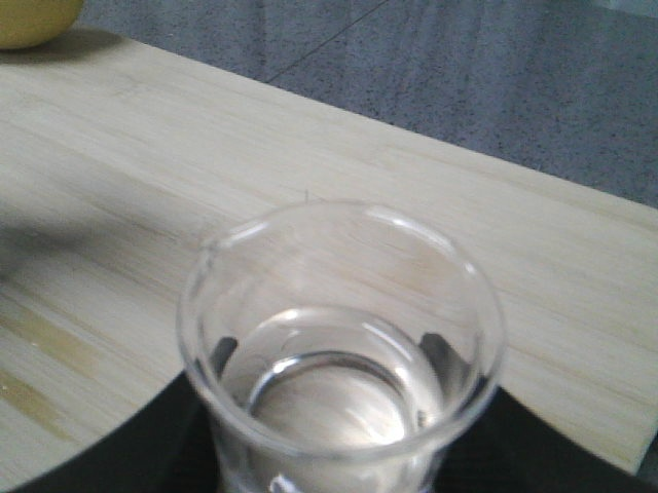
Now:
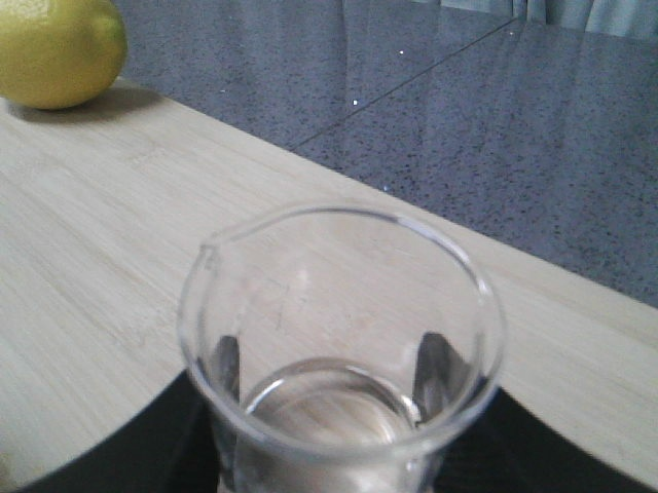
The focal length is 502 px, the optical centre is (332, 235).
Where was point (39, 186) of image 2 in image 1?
[32, 121]
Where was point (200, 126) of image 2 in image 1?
[174, 65]
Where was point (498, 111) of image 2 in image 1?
[432, 53]
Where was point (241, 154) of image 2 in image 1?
[224, 89]
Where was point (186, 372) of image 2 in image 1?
on the gripper
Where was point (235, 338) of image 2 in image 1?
on the gripper
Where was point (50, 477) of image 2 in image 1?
on the gripper
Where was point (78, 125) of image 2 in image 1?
[45, 65]
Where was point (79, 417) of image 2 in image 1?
[172, 296]
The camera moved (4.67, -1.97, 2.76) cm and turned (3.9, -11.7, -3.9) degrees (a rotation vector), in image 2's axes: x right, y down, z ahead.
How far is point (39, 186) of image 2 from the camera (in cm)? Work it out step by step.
Match in image 1: (32, 121)
Lens distortion: small
Without the rotation = (32, 121) rotated by (-3.9, 11.7, 3.9) degrees = (167, 150)
Shift in x = 167 - 39 = 128 px
Pixels from centre = 167 - 332 = -165 px
Depth = (focal length · move right - pixels from centre · move ahead) / shift = (502 · 4.67 - (-165) · 2.76) / 128 = (2344.34 - (-455.4)) / 128 = 2799.74 / 128 = 21.9 cm
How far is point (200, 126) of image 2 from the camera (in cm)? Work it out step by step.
Match in image 1: (174, 65)
Lens distortion: small
Without the rotation = (174, 65) rotated by (-3.9, 11.7, 3.9) degrees = (293, 102)
Shift in x = 293 - 200 = 93 px
Pixels from centre = 293 - 332 = -39 px
Depth = (focal length · move right - pixels from centre · move ahead) / shift = (502 · 4.67 - (-39) · 2.76) / 93 = (2344.34 - (-107.64)) / 93 = 2451.98 / 93 = 26.4 cm
